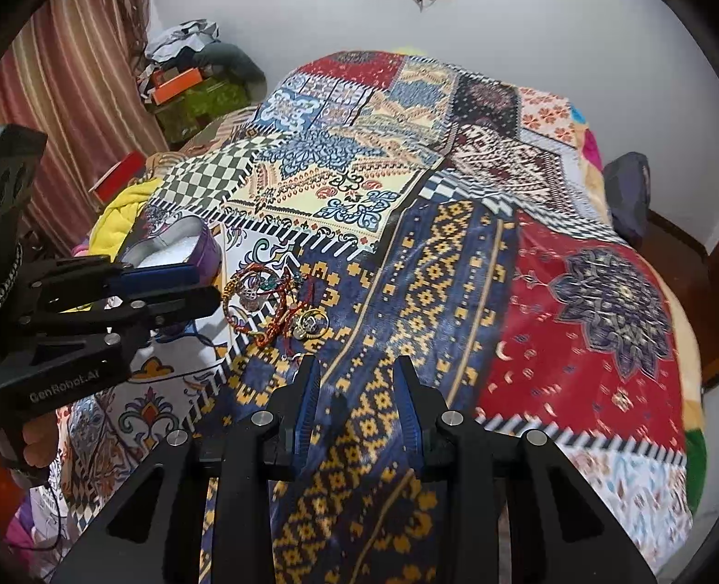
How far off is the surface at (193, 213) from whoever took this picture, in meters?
~0.258 m
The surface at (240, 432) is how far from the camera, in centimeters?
~6.9 cm
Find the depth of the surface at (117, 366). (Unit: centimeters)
~7.4 cm
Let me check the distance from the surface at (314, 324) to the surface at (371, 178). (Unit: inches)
~5.4 in
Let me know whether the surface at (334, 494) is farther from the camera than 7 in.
no
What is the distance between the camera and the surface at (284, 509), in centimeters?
~11.4 cm
